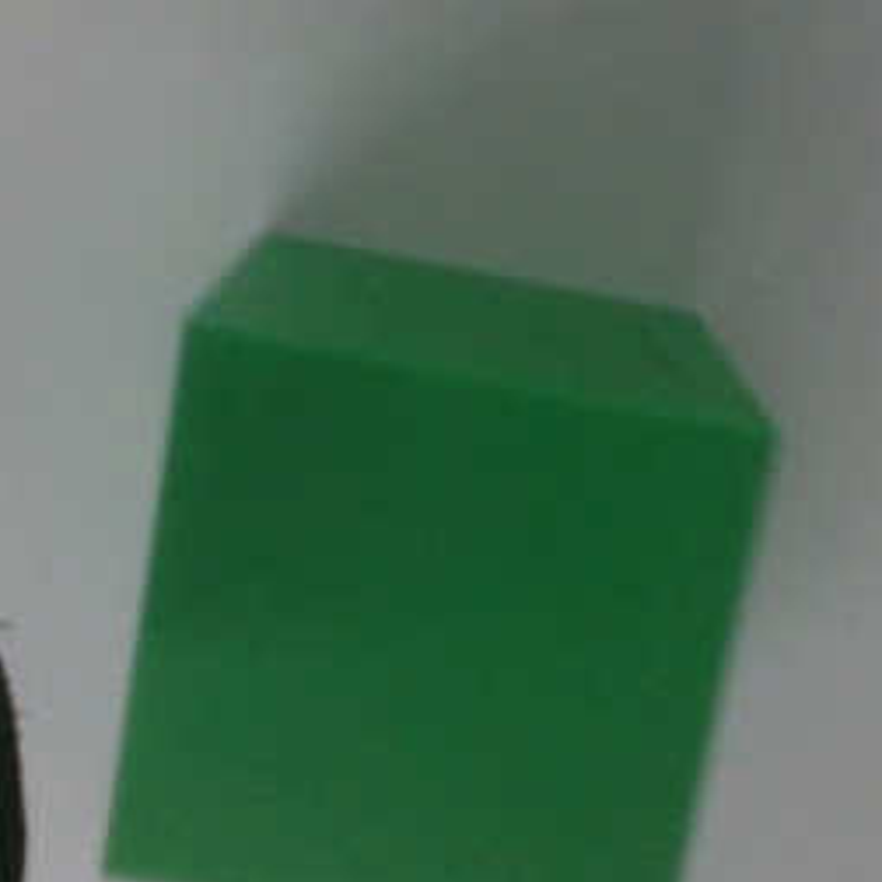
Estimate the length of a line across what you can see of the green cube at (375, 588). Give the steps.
Real size ≈ 4.9 cm
Endpoints: (153, 546), (724, 654)
Size in the image = √((724 - 153)² + (654 - 546)²) = 581 px
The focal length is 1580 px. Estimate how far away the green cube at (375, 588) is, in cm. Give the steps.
Depth = focal length × real size / size in the image = 1580 × 4.9 / 581 = 13.3 cm
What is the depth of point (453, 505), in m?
0.128
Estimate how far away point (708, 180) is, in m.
0.168
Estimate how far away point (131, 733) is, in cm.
13.1
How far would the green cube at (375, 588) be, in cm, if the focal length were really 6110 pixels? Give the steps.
Depth = focal length × real size / size in the image = 6110 × 4.9 / 581 = 51.5 cm
